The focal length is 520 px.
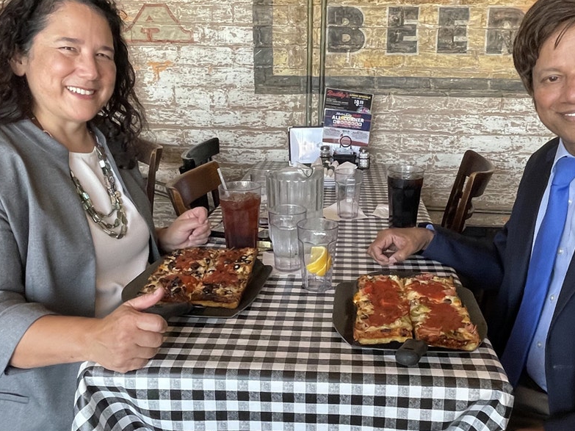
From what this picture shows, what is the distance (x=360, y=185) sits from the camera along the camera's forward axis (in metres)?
2.10

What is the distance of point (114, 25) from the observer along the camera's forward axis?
1.51 m

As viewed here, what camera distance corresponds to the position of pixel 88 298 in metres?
1.26

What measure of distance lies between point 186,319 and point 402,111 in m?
2.21

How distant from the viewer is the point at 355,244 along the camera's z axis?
5.25 ft

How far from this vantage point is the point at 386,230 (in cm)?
145

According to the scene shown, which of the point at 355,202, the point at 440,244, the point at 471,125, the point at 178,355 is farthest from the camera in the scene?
the point at 471,125

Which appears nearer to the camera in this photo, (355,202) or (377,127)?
(355,202)

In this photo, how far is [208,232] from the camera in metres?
1.64

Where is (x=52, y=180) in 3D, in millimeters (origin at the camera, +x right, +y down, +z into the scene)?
(-550, -83, 1267)

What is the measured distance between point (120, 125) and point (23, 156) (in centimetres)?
52

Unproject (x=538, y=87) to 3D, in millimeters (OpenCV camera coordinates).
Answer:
(618, -316, 1236)

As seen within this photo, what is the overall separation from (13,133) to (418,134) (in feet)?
7.32

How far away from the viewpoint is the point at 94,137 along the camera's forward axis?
158 centimetres

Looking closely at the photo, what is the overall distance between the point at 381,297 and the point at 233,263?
1.28 ft

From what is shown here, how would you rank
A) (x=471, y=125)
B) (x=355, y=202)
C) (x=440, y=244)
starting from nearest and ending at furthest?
(x=440, y=244) → (x=355, y=202) → (x=471, y=125)

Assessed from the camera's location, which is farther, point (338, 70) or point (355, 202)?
point (338, 70)

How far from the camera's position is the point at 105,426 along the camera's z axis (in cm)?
94

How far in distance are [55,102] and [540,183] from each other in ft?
4.23

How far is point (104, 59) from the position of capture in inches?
55.2

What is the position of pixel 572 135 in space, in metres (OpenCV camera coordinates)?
(0.67, -0.19, 1.17)

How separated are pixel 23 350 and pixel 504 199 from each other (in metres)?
2.72

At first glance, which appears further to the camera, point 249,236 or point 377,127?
point 377,127
